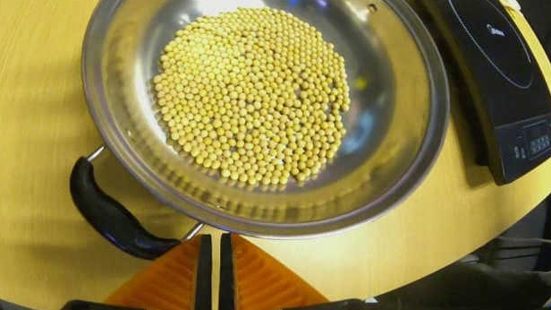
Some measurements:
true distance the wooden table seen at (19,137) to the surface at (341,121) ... 27.9 cm
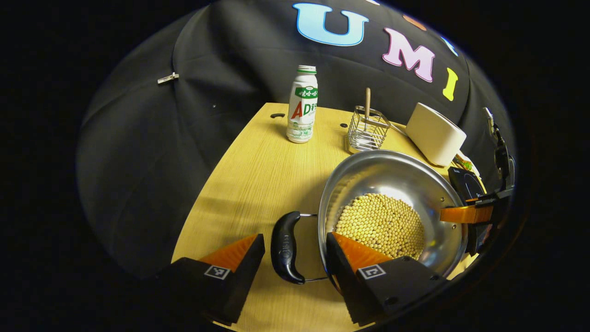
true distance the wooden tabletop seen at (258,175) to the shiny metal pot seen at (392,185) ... 24.2 cm
